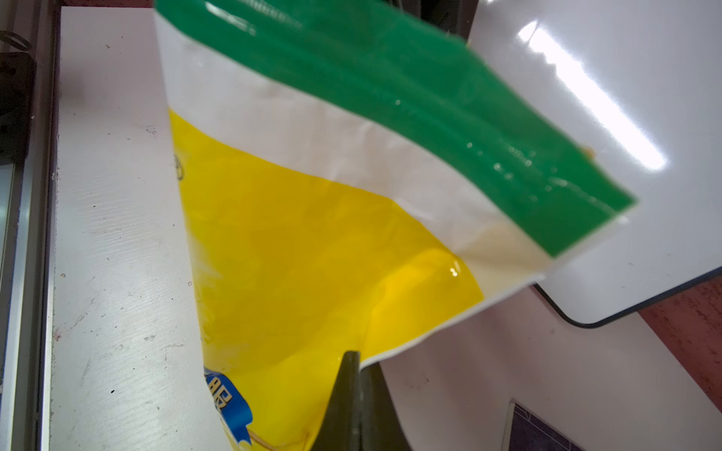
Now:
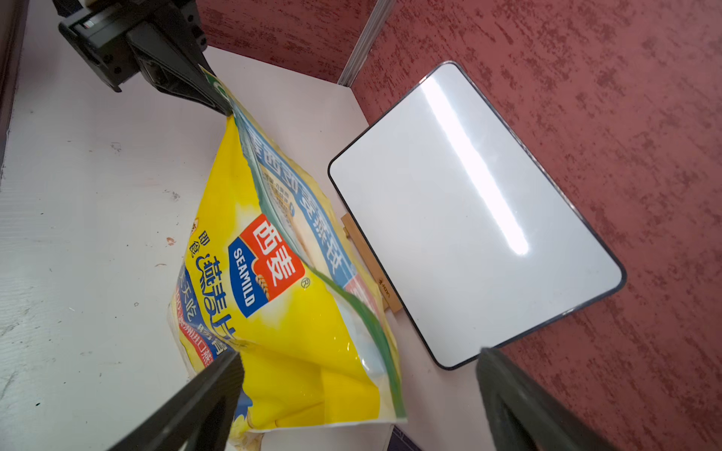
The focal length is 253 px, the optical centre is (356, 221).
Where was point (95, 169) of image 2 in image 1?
[134, 155]
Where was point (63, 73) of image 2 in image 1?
[96, 72]
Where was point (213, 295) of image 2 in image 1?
moved
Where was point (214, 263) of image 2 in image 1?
moved
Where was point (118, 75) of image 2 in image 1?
moved
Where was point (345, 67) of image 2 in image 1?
out of view
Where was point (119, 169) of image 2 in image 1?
[156, 151]
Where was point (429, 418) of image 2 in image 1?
[562, 391]
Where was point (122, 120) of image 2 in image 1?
[153, 103]
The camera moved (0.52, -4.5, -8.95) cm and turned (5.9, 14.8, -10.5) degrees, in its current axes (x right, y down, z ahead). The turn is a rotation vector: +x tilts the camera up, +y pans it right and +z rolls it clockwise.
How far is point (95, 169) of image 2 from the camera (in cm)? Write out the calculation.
Same point in image 1: (134, 155)
Lens distortion: small
Corrected for the turn = (134, 155) rotated by (-5.9, -14.8, 10.5) degrees = (14, 108)
Shift in x = 14 − 95 = -81 px
Pixels from centre = 14 − 356 = -342 px
Depth = (focal length × move right − pixels from centre × move ahead) / shift = (253 × 0.52 − (-342) × (-8.95)) / (-81) = (131.56 − 3060.9) / (-81) = -2929.34 / (-81) = 36.2 cm
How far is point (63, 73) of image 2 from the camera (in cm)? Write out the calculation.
Same point in image 1: (96, 72)
Lens distortion: small, but non-square pixels can throw off triangulation
Depth by eye ≈ 40.0 cm
